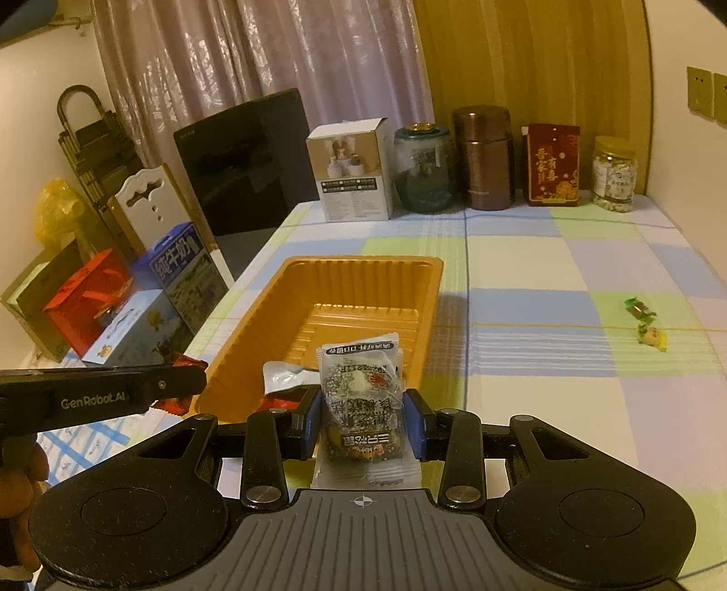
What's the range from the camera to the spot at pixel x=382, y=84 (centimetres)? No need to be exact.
roughly 123 centimeters
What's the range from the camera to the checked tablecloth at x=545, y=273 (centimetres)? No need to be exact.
roughly 44 centimeters
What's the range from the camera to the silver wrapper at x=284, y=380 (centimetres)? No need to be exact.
roughly 33 centimeters
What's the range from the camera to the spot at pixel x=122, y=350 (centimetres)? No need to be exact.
roughly 66 centimeters
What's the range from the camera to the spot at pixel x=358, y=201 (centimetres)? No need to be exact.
roughly 63 centimeters
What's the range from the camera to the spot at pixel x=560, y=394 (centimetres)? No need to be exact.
roughly 29 centimeters
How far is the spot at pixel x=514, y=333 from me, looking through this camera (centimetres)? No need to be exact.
roughly 37 centimeters
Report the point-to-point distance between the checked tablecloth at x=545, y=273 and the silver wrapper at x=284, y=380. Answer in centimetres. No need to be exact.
roughly 38 centimeters
